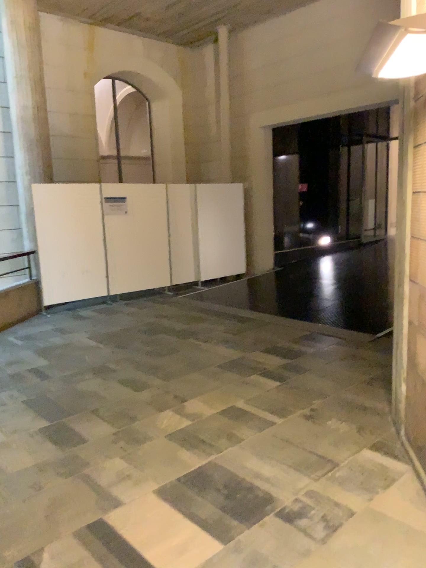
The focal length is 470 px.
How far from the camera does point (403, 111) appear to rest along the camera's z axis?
2959 mm

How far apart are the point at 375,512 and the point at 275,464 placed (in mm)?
640

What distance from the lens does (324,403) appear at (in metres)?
3.60

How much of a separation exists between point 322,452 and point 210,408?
0.99 meters

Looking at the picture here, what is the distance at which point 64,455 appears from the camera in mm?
3018

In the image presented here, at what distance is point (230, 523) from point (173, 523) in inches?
11.2

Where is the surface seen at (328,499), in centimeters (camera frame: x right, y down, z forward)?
(60, 114, 248)

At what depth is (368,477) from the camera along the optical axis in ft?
8.73

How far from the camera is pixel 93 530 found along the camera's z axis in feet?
7.57

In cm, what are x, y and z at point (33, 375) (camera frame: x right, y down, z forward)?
(-170, 87, 442)

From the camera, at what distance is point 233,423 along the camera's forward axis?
3.35m

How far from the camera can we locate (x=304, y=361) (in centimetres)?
455

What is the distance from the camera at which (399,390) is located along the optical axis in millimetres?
2969

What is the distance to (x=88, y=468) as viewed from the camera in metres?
2.86

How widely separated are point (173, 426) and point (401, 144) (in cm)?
243

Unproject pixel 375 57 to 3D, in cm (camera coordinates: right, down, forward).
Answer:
(63, -88, 184)

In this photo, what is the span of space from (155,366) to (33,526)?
2.28m
